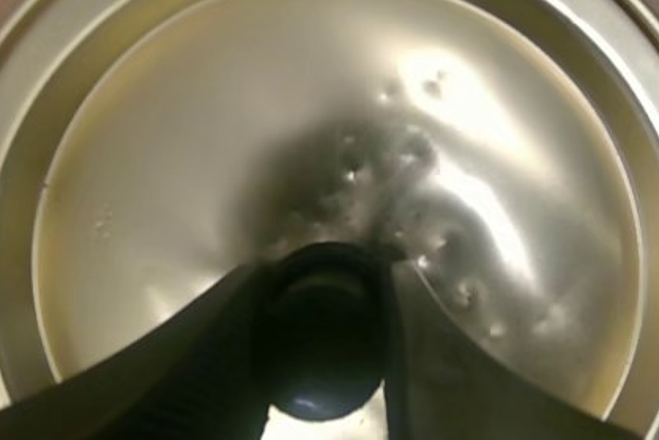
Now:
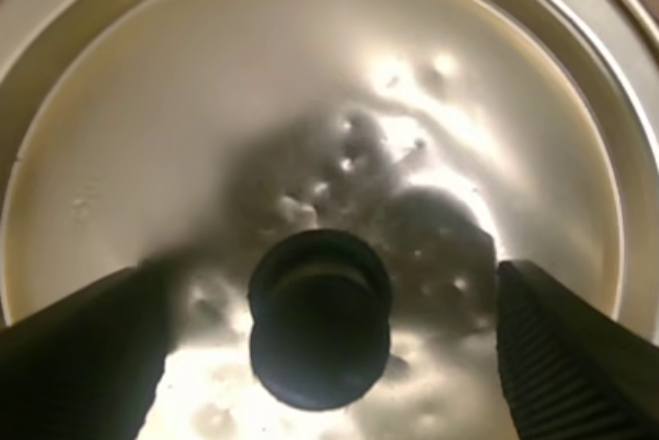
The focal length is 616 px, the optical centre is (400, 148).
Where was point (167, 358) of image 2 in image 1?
hidden
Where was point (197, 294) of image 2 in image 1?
hidden
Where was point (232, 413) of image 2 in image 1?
hidden
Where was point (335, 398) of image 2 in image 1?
moved
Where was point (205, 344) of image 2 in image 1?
hidden
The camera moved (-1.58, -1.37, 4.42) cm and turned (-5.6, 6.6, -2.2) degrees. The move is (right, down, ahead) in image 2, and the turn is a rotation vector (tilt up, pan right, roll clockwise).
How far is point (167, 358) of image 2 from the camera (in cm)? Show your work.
Match in image 1: hidden, so can't triangulate
Depth ~ 13.7 cm
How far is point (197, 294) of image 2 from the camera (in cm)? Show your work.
Match in image 1: hidden, so can't triangulate
Depth ~ 13.5 cm
